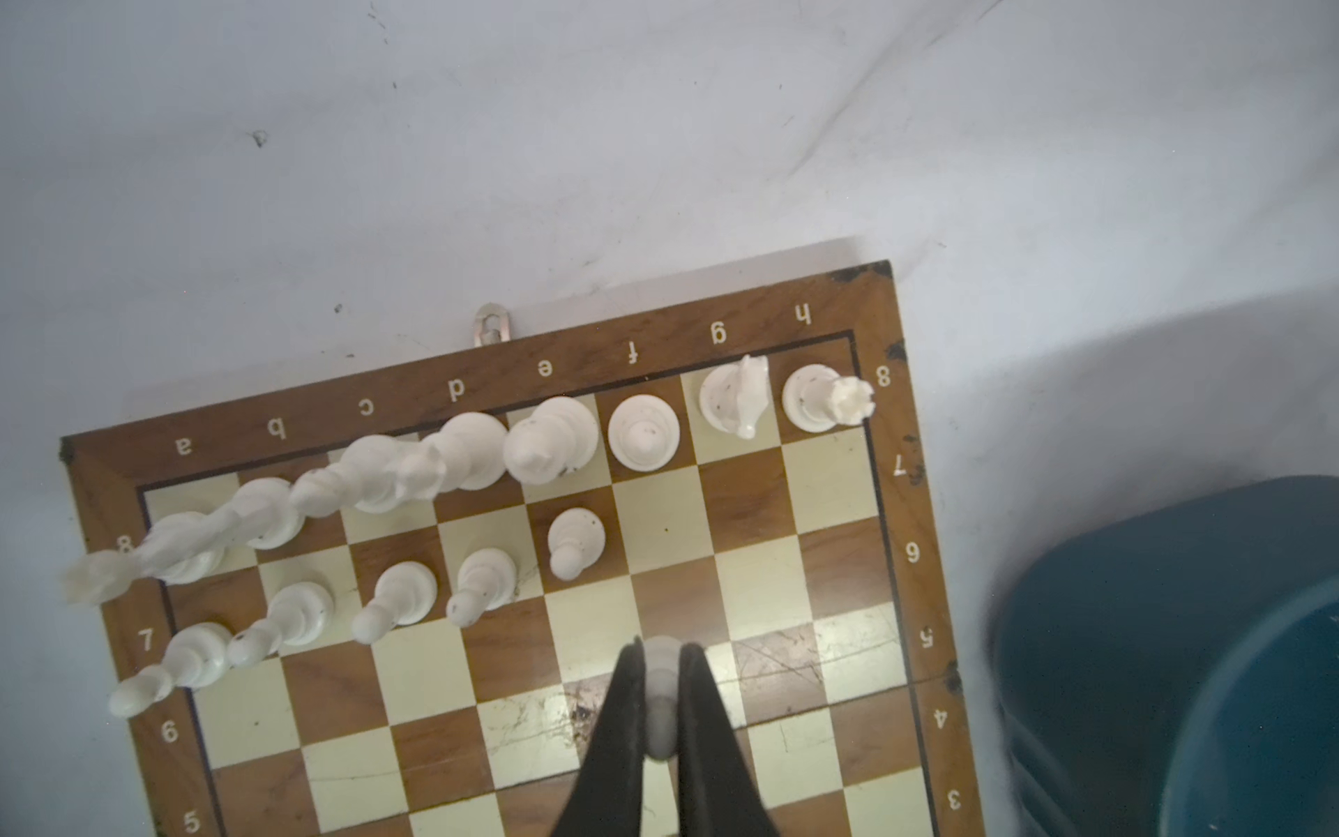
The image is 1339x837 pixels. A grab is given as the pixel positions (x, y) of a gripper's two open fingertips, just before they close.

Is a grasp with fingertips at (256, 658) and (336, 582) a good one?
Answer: Yes

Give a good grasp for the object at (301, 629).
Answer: [[239, 673], [348, 561]]

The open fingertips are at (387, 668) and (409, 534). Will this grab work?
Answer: Yes

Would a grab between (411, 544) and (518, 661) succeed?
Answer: No

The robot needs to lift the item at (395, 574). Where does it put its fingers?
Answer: [[350, 537], [462, 651]]

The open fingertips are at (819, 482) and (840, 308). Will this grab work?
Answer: Yes

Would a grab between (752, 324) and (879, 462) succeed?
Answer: No

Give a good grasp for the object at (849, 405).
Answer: [[808, 461], [816, 326]]

